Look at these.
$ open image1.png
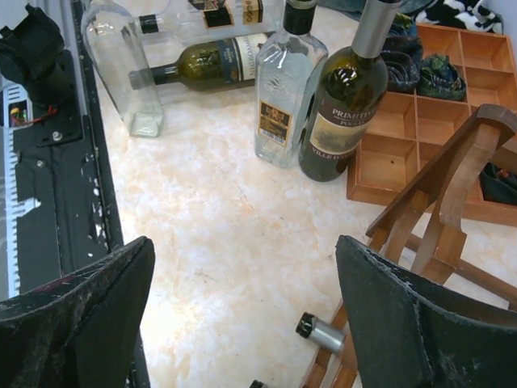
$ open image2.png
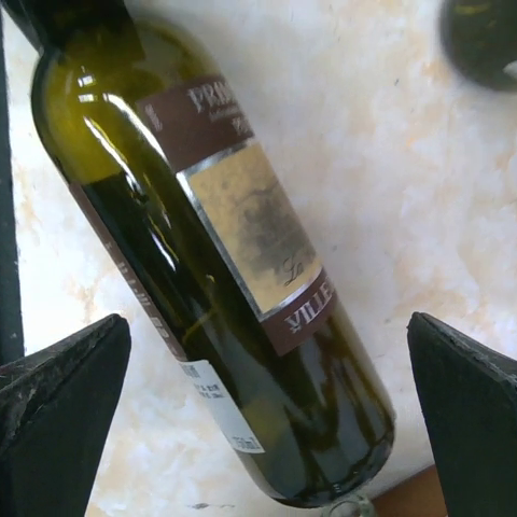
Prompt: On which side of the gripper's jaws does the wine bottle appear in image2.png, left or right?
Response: left

